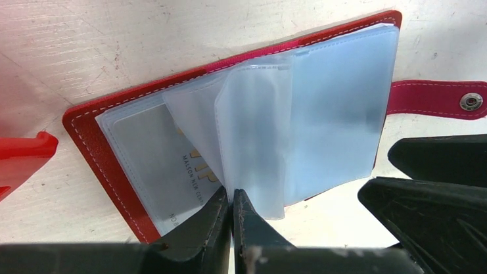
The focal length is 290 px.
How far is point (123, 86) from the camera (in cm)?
11.1
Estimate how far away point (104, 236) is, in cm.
15.0
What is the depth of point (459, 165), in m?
0.13
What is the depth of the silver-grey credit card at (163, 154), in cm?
13.1
